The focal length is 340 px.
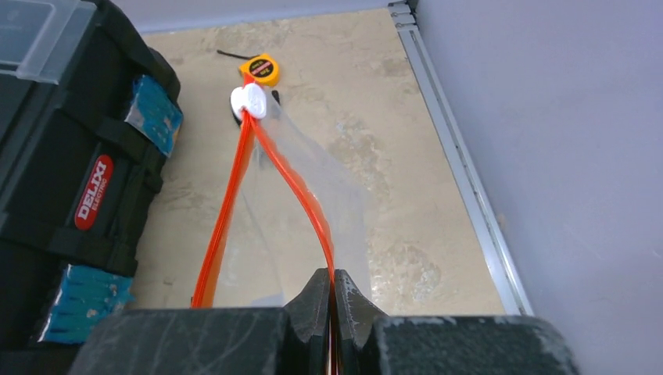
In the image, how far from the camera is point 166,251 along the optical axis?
0.46 m

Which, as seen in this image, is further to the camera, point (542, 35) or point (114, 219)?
point (542, 35)

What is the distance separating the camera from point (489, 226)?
0.51 m

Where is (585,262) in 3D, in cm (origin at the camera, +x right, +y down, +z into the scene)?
(29.2, 8.3, 39.5)

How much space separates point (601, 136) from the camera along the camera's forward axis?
0.35 m

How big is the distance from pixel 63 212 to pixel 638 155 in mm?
534

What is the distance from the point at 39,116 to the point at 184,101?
10.67 inches

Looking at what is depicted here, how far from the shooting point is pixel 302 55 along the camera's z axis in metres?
0.60

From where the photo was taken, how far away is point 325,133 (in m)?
0.54

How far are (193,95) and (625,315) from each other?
0.65 meters

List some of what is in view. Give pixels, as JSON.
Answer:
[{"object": "zip-top bag", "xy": [313, 196]}]

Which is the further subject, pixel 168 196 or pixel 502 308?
pixel 168 196

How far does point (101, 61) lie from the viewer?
341 millimetres

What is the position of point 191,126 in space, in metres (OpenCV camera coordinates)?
(-0.230, -0.102, 0.533)

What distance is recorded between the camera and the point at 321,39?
24.39 inches

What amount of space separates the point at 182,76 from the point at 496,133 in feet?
1.70

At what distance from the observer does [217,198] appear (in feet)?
1.61

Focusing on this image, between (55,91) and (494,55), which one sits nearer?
(55,91)
